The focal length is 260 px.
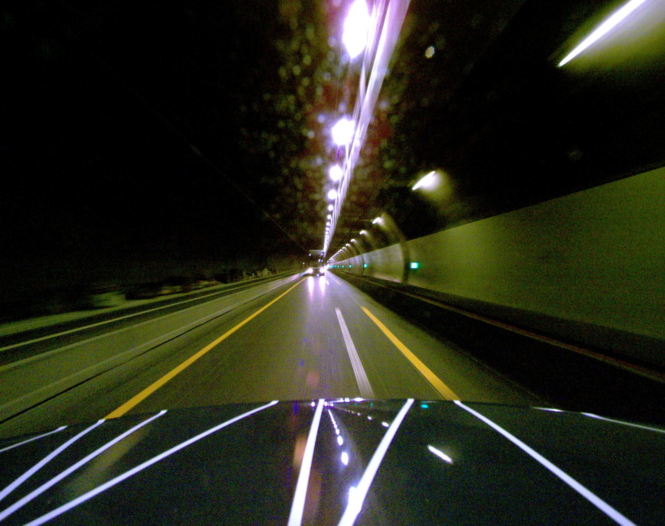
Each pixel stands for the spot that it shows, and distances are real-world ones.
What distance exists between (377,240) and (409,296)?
13582 mm

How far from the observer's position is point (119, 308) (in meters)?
11.5

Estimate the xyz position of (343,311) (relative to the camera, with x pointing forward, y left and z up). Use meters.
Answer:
(9.31, -0.35, -1.73)

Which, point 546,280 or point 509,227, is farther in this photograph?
point 509,227

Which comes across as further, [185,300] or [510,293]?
[185,300]

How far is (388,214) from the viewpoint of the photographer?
58.9 ft

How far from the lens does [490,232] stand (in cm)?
949

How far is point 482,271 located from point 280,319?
7.71 meters

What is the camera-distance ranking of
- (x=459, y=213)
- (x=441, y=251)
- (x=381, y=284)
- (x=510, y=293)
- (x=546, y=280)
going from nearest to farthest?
(x=546, y=280), (x=510, y=293), (x=459, y=213), (x=441, y=251), (x=381, y=284)

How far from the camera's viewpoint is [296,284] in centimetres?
2392

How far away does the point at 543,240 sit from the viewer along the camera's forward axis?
7.40 metres

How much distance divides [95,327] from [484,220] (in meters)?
13.3

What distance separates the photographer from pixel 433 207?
12330 millimetres

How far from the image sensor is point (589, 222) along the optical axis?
609 centimetres

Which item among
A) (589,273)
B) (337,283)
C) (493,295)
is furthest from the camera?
(337,283)

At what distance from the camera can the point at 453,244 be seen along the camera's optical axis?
40.2 feet

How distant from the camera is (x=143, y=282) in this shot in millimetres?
15177

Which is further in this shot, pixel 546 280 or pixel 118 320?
pixel 118 320

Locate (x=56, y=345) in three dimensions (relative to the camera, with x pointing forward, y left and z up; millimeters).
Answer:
(5867, 6449, -1930)

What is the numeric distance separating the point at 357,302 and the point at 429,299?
3.08m

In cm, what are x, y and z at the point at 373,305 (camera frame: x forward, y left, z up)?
(1056, -162, -171)

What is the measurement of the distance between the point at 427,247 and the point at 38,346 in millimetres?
15655

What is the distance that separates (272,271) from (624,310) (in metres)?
47.7
